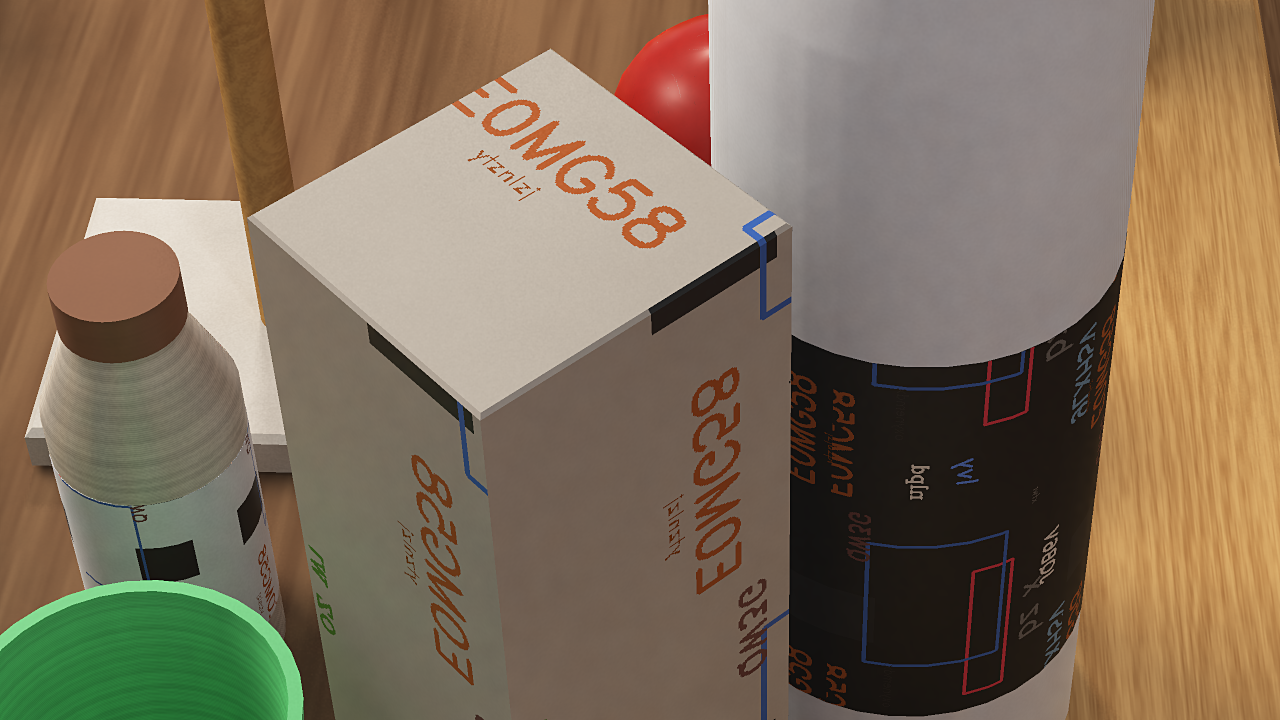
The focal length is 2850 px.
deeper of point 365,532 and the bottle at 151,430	bottle at 151,430
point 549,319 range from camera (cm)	50.2
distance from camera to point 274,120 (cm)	73.9
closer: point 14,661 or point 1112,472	point 14,661
